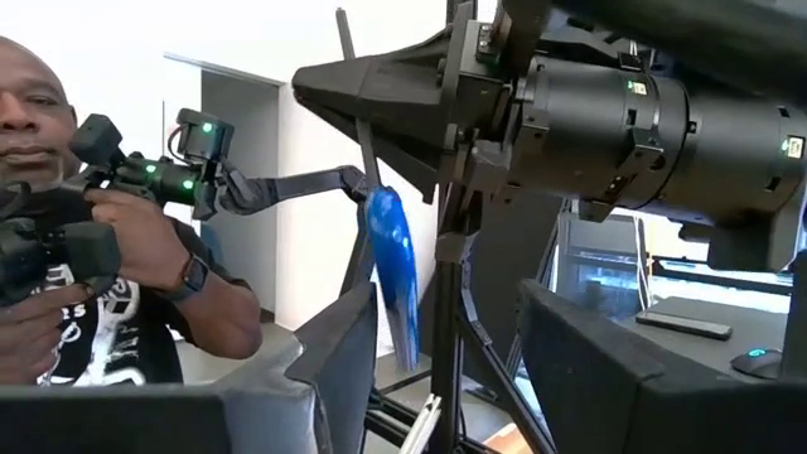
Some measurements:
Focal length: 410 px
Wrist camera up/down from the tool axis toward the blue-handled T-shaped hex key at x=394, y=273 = up
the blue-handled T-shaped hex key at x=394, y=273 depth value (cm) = 9.8
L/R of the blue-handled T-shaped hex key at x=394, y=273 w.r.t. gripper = left
